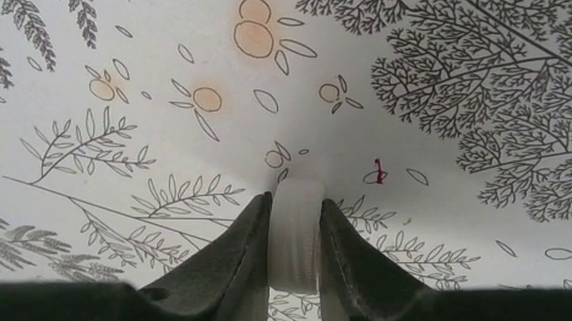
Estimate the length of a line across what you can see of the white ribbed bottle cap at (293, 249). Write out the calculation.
Physical size ≈ 3.4 cm
Endpoints: (292, 292), (297, 179)
Size in pixels = √((297 − 292)² + (292 − 179)²) = 113 px
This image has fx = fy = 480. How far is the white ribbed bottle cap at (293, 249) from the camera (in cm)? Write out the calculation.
Depth = focal length × physical size / size in pixels = 480 × 3.4 / 113 = 14.4 cm
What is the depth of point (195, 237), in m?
0.171
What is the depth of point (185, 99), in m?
0.141
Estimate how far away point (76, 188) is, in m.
0.171
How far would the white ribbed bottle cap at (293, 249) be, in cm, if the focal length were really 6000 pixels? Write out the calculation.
Depth = focal length × physical size / size in pixels = 6000 × 3.4 / 113 = 180.5 cm
